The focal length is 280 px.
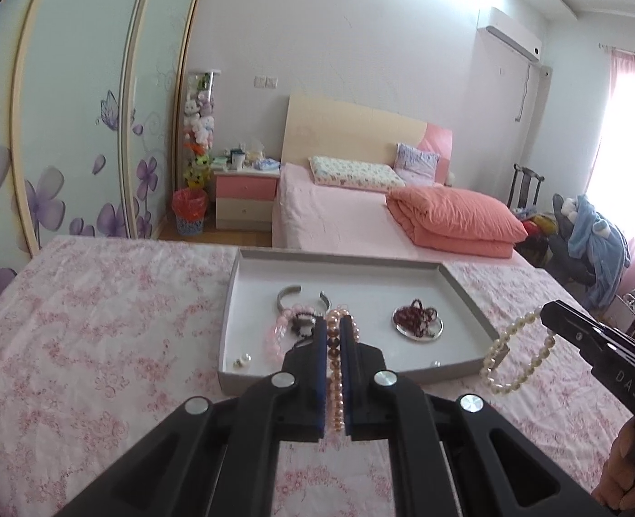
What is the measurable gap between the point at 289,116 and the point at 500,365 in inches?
83.40

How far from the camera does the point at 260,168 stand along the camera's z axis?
6.334 feet

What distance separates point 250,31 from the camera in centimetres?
158.5

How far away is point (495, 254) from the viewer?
4.286ft

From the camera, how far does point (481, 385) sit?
0.875 feet

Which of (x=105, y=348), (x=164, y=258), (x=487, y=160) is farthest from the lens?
(x=487, y=160)

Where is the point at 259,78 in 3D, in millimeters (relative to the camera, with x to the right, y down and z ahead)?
(-473, -1389, 1816)

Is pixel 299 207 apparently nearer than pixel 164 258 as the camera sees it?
No

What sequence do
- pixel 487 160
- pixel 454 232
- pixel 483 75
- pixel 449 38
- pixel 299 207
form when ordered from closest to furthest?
pixel 454 232 < pixel 299 207 < pixel 449 38 < pixel 483 75 < pixel 487 160

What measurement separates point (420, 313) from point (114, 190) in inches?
59.33

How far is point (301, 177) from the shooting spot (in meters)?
1.902

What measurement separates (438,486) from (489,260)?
1531 mm

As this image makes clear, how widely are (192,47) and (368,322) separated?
2.366 metres

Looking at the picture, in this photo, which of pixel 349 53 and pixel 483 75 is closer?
pixel 349 53

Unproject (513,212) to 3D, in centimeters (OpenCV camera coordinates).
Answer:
(179.9, -42.5, 209.0)

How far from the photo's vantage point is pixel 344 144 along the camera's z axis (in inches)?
83.68

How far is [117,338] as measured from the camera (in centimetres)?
24.8

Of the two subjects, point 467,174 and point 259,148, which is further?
point 467,174

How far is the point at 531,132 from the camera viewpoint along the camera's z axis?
2.266m

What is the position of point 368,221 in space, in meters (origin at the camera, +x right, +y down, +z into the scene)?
(0.267, -0.197, 1.455)

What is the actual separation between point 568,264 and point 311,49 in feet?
8.325

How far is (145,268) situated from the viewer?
36.2cm

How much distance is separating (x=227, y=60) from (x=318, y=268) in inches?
83.58
